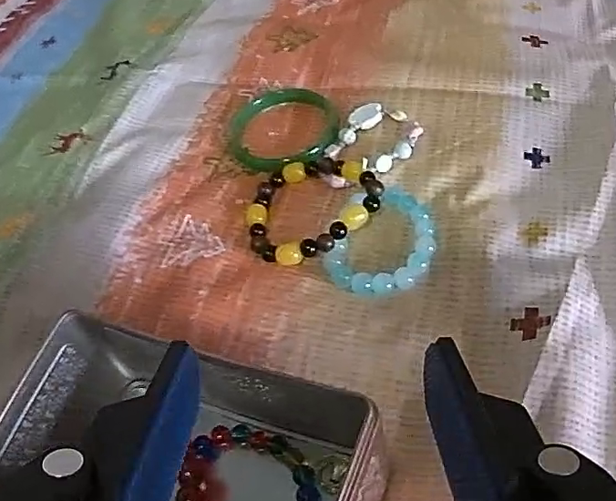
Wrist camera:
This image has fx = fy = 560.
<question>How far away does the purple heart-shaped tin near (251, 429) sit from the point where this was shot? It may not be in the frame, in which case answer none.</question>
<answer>none</answer>
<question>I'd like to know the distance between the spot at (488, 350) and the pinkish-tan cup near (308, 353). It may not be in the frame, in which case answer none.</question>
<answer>none</answer>
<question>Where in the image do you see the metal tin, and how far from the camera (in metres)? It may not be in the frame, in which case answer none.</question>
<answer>(32, 401), 0.208m</answer>
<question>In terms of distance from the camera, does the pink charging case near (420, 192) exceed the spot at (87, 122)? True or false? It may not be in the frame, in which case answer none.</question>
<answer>none</answer>
